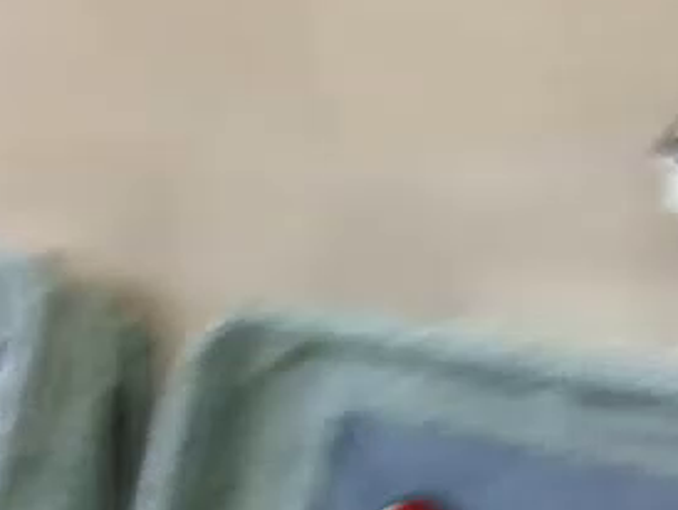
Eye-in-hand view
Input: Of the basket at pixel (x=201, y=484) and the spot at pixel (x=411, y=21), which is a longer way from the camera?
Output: Comparing the basket at pixel (x=201, y=484) with the spot at pixel (x=411, y=21), the object at greater depth is the spot at pixel (x=411, y=21).
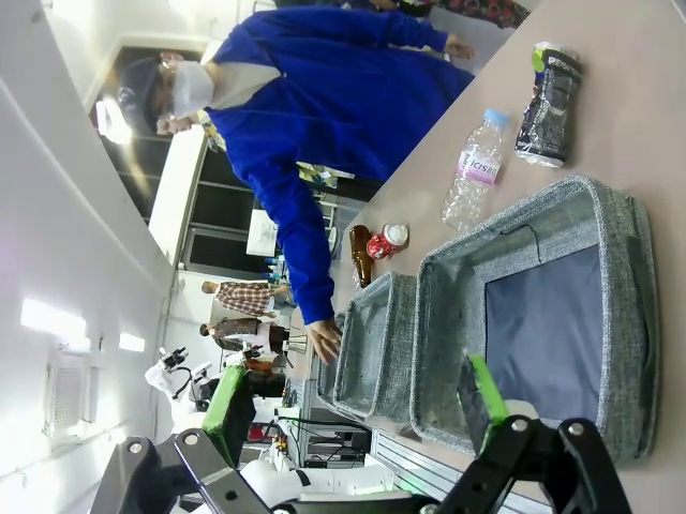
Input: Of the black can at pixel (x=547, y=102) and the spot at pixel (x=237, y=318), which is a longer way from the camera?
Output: Comparing the black can at pixel (x=547, y=102) with the spot at pixel (x=237, y=318), the object at greater depth is the spot at pixel (x=237, y=318).
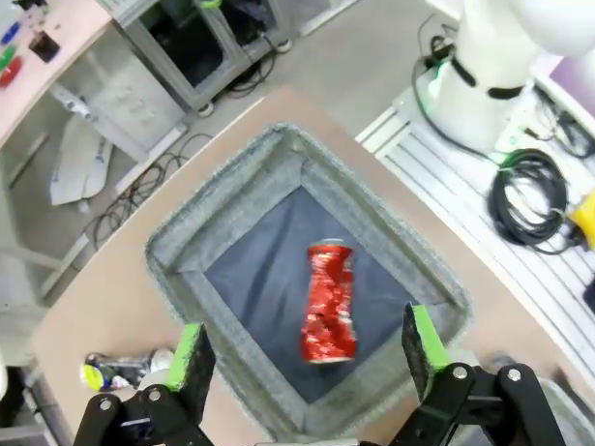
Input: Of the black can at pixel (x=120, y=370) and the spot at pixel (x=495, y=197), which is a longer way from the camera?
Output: Comparing the black can at pixel (x=120, y=370) with the spot at pixel (x=495, y=197), the object at greater depth is the spot at pixel (x=495, y=197).
